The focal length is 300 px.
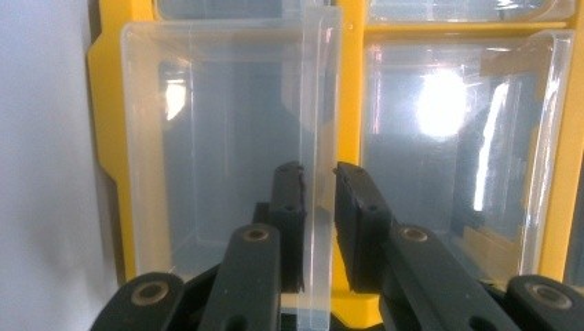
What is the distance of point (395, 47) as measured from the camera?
0.131 metres

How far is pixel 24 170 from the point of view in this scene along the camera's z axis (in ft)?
0.334

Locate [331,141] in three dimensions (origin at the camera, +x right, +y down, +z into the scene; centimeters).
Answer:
(1.2, -0.7, 8.5)

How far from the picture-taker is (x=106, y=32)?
12.3cm

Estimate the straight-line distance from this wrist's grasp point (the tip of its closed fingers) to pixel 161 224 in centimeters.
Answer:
6.3

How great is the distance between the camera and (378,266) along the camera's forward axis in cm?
7.4

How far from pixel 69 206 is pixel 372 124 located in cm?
16.3

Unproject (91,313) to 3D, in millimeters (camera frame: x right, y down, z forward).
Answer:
(-90, 66, 133)

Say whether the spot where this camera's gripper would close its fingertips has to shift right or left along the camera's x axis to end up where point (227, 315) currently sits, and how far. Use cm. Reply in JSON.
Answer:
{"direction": "left", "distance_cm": 1.9}

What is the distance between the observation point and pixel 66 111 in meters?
0.118

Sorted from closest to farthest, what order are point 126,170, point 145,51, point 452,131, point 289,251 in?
1. point 289,251
2. point 145,51
3. point 126,170
4. point 452,131

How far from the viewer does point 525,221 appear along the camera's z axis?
0.135 m

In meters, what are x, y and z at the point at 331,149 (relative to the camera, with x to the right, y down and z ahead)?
(0.012, -0.005, 0.086)

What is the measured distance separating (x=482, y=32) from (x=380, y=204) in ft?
0.338

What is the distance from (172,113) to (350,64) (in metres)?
0.075

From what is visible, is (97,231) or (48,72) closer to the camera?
(48,72)

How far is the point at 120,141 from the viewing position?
4.96 inches

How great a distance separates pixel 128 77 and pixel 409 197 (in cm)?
17.0

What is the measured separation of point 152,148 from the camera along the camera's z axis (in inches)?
4.59

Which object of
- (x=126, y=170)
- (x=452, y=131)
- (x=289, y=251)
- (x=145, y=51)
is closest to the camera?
(x=289, y=251)

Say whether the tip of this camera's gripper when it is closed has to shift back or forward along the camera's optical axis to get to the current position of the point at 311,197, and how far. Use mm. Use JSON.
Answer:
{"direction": "back", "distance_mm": 26}

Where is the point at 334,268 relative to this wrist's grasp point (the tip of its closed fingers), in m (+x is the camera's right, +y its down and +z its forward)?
(0.010, 0.037, 0.020)

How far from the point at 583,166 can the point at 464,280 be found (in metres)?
0.120

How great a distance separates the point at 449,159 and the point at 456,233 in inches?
1.95

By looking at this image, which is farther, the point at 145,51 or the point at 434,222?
the point at 434,222

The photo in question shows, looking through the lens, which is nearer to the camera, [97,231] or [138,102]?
[138,102]

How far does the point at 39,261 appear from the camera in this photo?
108 mm
